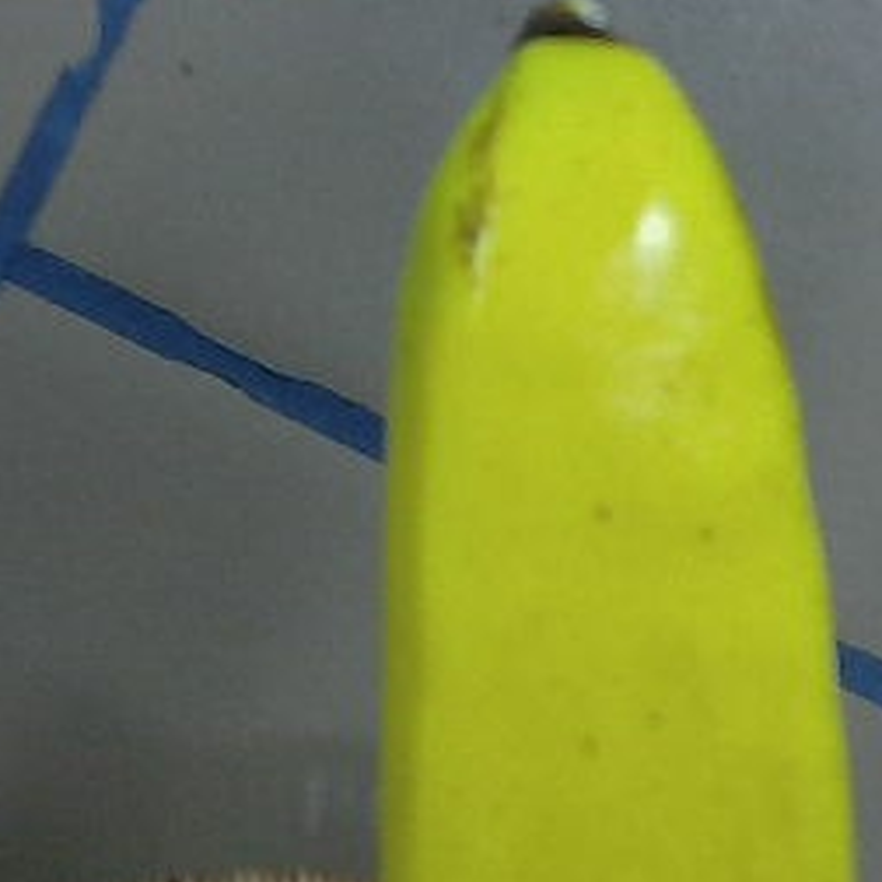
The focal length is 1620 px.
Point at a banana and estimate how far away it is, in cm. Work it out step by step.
Position in the image: (621, 848)
Edges: (386, 644), (831, 644)
Size in the image = 831 - 386 = 445 px
True size ~ 3.0 cm
Depth = focal length * true size / size in the image = 1620 * 3.0 / 445 = 10.9 cm
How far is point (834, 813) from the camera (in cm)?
10.8
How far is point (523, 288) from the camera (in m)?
0.112
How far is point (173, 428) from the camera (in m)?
0.370
